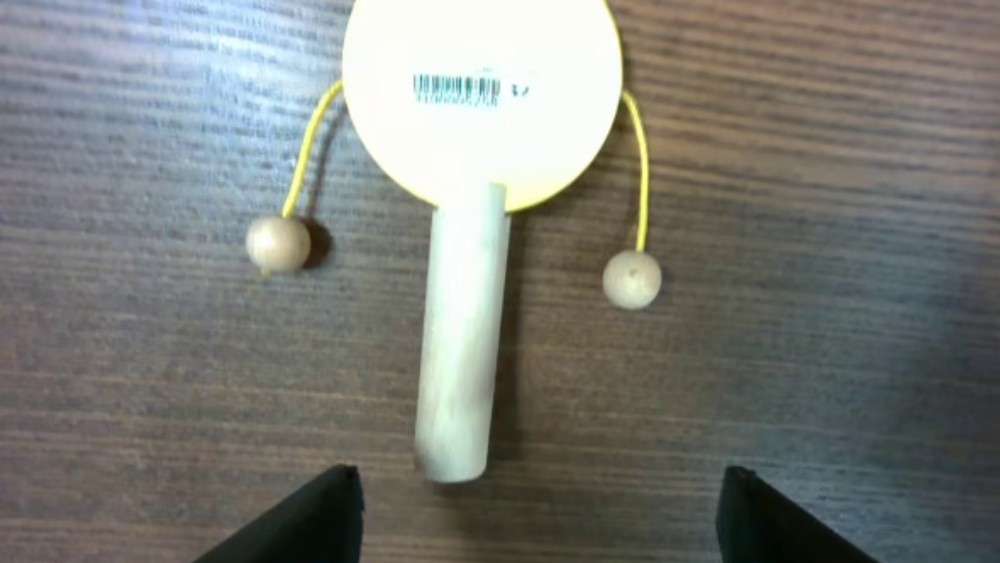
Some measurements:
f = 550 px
Operator: If I'm facing the camera, should I look to my right or left of the ball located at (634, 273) to find the disc?
Robot: right
Operator: Knock the ball into the disc: which way does the disc go on camera, left or right?
Robot: left
